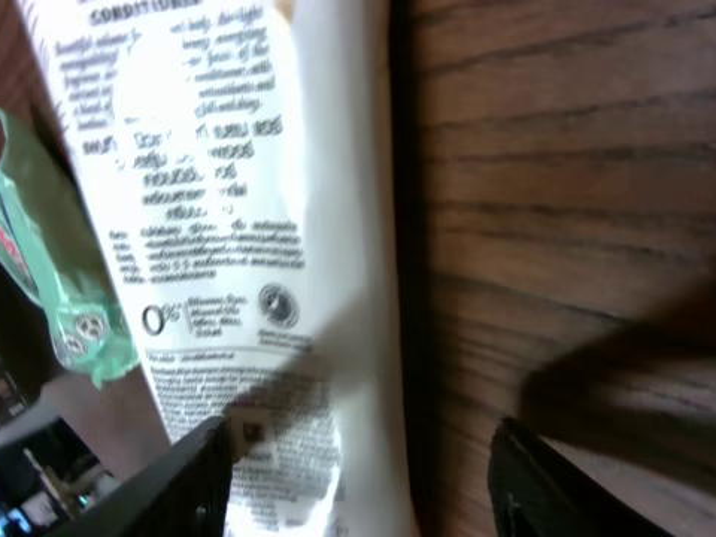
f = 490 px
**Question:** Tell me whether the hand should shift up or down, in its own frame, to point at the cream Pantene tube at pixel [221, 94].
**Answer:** up

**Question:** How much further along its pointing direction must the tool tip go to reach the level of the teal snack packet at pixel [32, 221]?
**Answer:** 12.1 centimetres

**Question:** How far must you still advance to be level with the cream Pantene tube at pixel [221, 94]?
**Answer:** 0.9 centimetres

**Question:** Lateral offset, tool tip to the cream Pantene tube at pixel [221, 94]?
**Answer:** 2.1 centimetres left

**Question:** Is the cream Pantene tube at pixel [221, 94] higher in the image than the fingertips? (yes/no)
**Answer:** yes

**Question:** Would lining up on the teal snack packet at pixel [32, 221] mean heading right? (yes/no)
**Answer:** no

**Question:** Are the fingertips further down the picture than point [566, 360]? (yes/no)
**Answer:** yes

